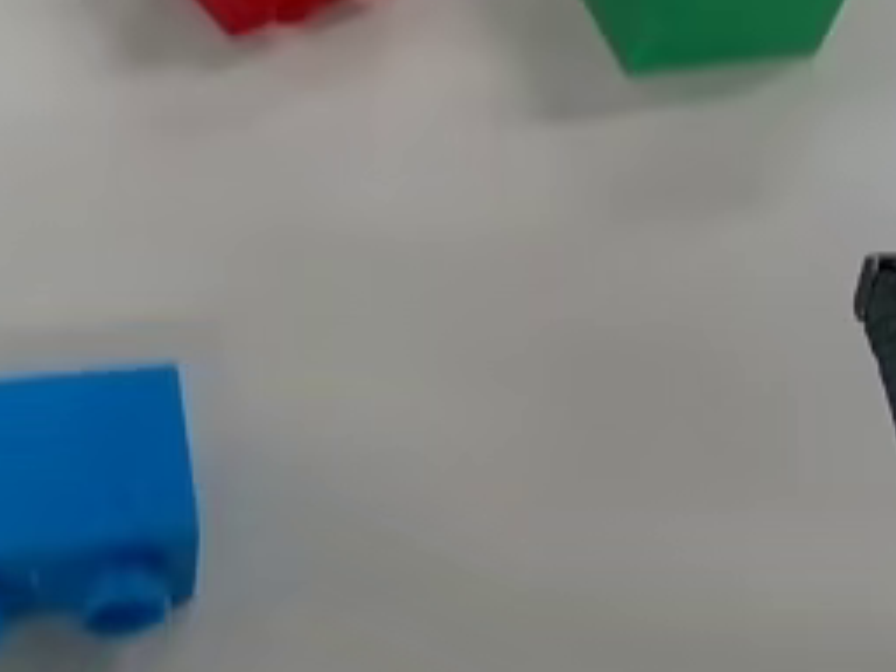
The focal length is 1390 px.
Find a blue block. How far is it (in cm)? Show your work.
Location: (43, 491)
Edges: (18, 378), (41, 611)
Apparent size = sqrt((41 - 18)^2 + (611 - 378)^2) = 234 px
Physical size ≈ 2.3 cm
Depth = focal length * physical size / apparent size = 1390 * 2.3 / 234 = 13.7 cm
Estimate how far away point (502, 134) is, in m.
0.183
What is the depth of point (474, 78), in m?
0.190
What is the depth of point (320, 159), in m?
0.178
